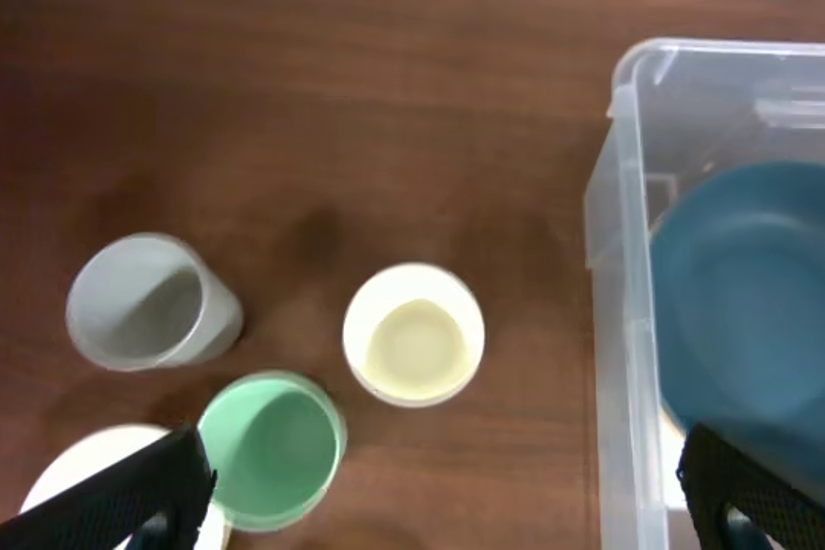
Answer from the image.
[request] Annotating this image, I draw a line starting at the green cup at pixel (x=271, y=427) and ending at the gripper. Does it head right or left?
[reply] right
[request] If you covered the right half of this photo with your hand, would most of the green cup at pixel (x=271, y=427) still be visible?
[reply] yes
